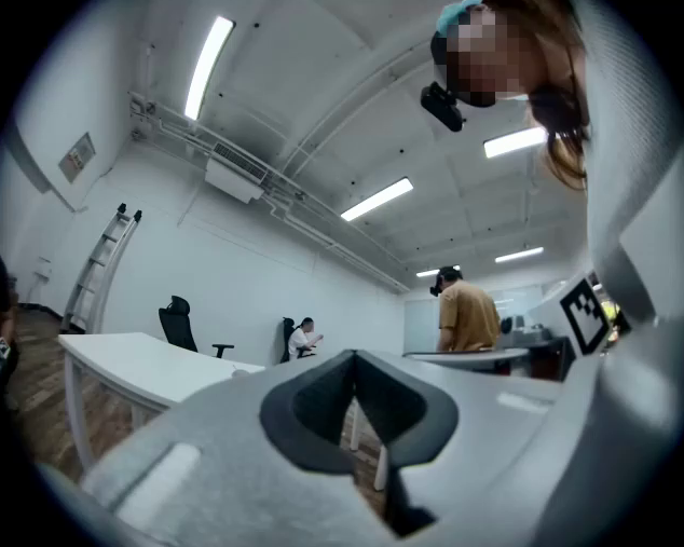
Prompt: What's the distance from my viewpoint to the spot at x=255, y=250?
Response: Approximately 2.52m

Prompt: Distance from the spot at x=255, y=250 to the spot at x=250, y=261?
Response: Approximately 0.20m

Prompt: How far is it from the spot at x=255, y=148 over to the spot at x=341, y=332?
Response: Approximately 3.75m

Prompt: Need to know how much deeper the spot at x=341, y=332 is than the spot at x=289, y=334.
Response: Approximately 1.00m

